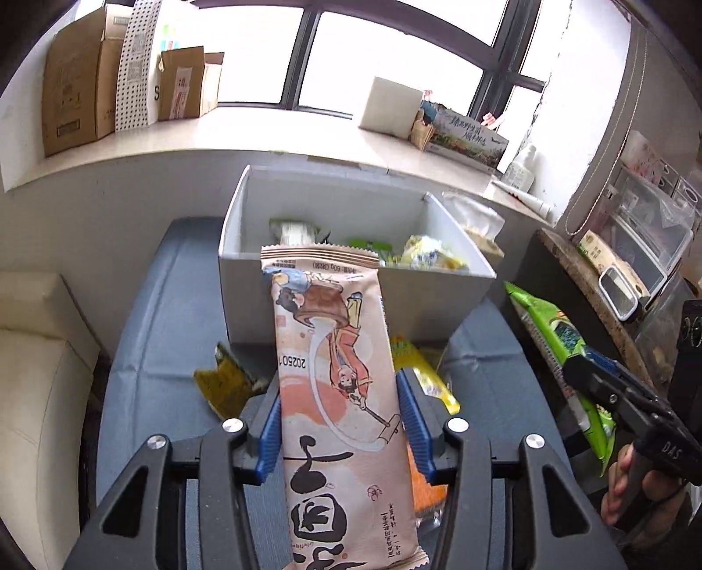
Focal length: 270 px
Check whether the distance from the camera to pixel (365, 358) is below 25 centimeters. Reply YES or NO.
YES.
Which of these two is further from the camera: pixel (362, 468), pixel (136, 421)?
Pixel (136, 421).
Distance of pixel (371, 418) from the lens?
10.3 centimeters.
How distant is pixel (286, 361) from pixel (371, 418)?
4.2 centimeters.
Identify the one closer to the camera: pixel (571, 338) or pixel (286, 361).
Pixel (286, 361).
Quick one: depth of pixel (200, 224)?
40.2 centimeters.
